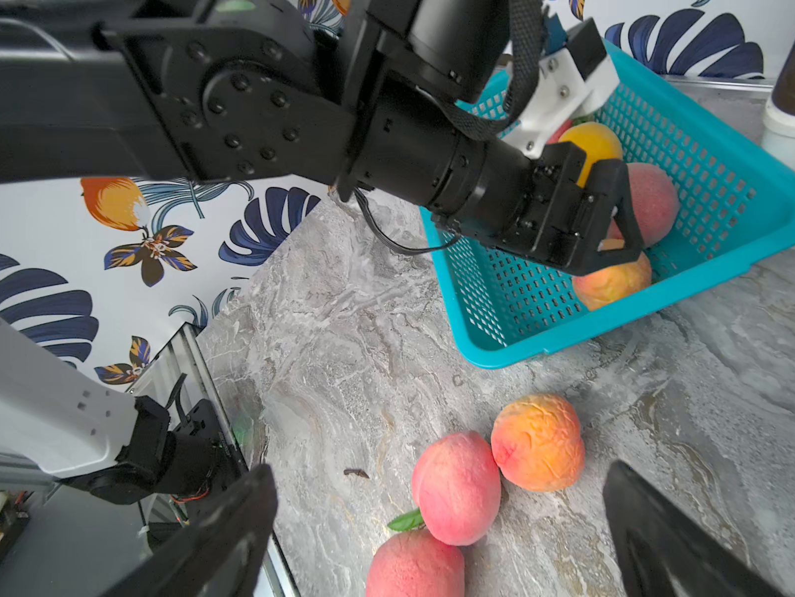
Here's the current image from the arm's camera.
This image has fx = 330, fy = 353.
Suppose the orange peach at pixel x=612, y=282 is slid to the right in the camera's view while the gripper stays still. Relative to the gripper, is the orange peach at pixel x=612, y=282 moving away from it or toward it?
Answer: Away from it
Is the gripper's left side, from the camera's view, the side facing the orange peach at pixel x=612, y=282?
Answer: No
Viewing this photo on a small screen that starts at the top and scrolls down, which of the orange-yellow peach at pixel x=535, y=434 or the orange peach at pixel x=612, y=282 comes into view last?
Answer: The orange-yellow peach
